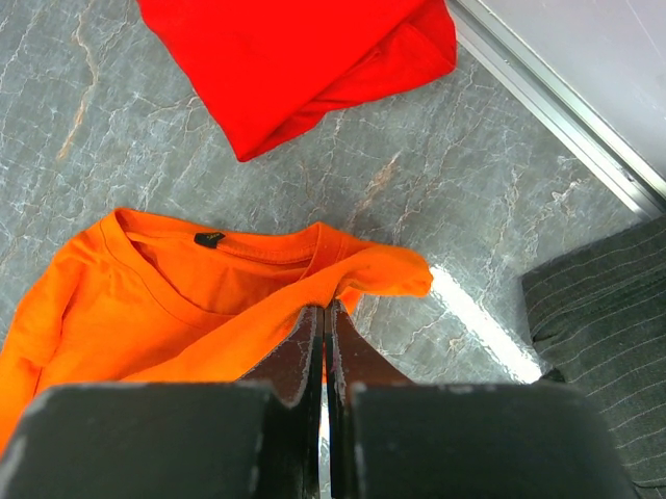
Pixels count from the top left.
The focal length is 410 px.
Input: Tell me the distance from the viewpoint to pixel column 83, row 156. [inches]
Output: 13.4 inches
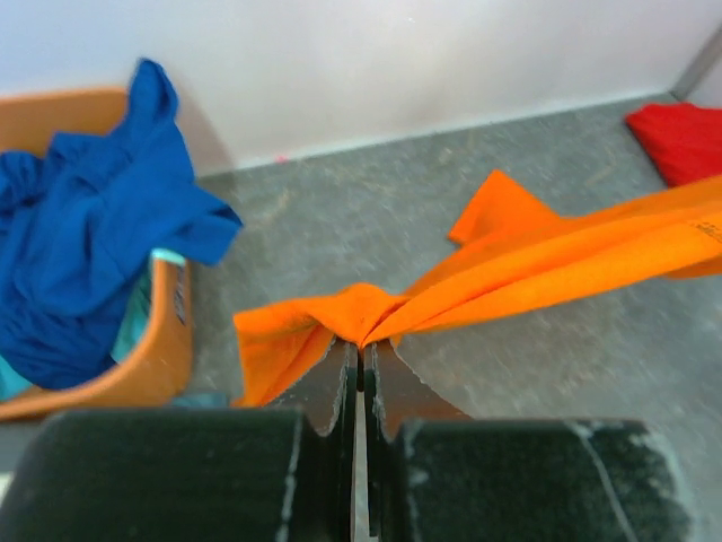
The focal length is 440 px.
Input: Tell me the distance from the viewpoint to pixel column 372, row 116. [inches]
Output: 27.8 inches
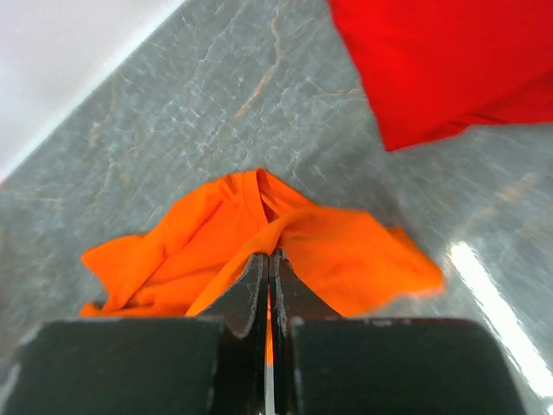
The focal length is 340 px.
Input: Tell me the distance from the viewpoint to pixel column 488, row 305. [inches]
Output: 11.1 inches
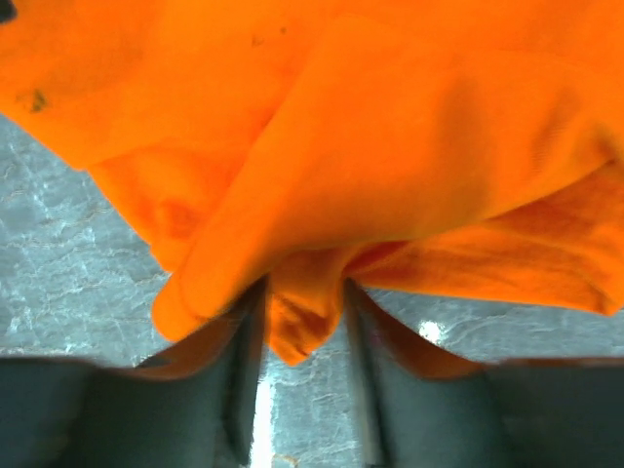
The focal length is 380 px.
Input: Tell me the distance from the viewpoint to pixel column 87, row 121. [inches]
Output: 5.3 inches
